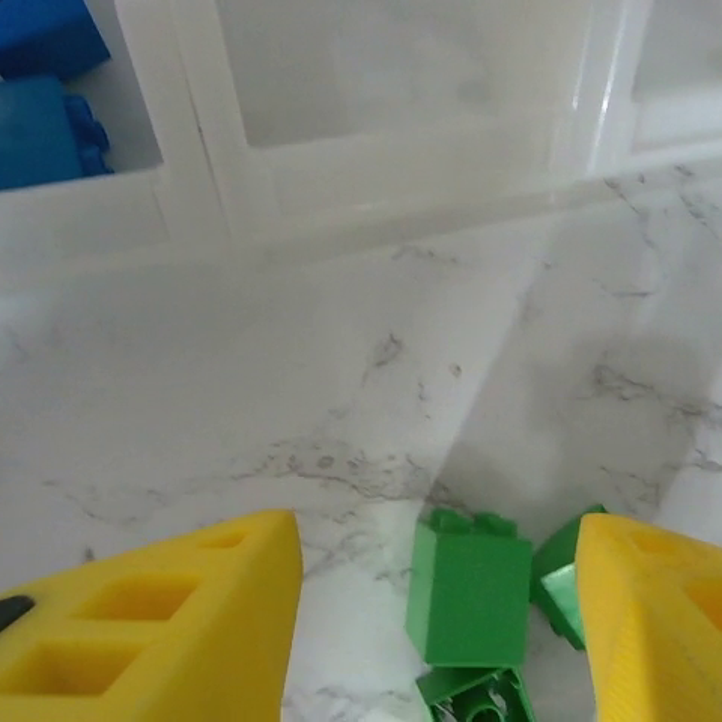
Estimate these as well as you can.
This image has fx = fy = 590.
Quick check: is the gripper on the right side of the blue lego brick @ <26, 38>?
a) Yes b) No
a) Yes
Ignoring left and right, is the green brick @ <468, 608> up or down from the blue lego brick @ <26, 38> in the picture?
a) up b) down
b) down
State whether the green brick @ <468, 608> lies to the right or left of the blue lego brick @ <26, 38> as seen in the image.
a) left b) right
b) right
